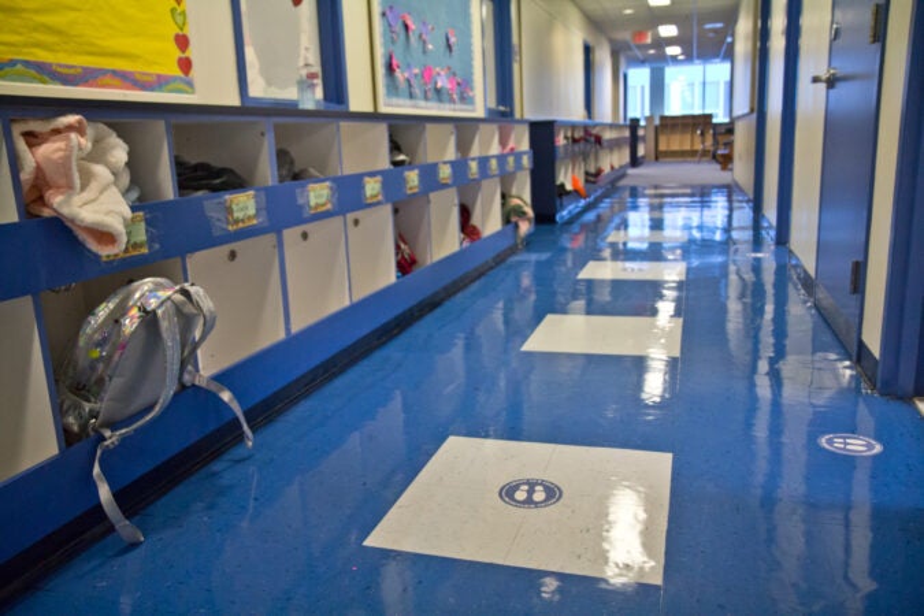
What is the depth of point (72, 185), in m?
1.709
